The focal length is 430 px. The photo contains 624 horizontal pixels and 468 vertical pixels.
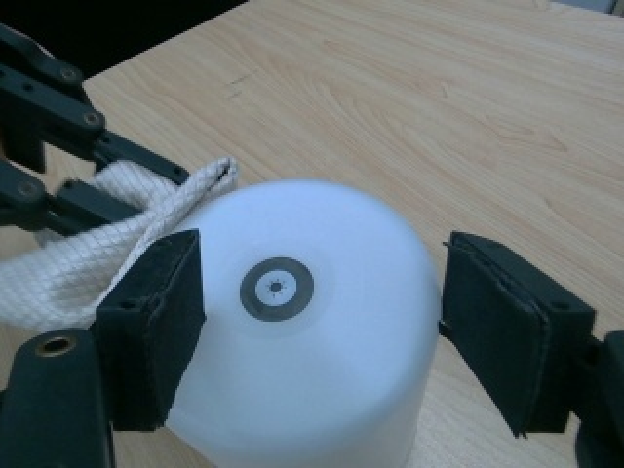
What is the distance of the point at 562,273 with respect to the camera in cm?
23.6

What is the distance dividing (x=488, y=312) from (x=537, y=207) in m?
0.216

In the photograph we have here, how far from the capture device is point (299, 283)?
0.303 feet

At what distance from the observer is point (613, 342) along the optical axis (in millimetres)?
65

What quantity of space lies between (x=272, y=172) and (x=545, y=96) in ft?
0.712

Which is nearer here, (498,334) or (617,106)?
(498,334)

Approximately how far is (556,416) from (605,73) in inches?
14.34

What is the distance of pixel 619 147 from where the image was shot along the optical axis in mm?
290

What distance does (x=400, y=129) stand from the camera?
330 millimetres

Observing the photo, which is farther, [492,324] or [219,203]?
[219,203]

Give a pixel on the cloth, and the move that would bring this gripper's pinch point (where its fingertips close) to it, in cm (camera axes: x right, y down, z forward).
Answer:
(71,272), offset (-7.4, 0.5, 0.9)

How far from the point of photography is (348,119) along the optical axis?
0.345 m

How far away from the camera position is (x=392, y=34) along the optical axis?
42.3cm

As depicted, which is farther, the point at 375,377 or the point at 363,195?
the point at 363,195

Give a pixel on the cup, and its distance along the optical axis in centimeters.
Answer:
(314, 389), 7.9 centimeters

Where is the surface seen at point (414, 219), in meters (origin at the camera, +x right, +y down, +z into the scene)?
(0.064, -0.009, 0.272)

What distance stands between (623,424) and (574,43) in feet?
1.341

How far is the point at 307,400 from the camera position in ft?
0.257

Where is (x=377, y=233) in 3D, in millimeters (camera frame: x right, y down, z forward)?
(15, 0, 98)
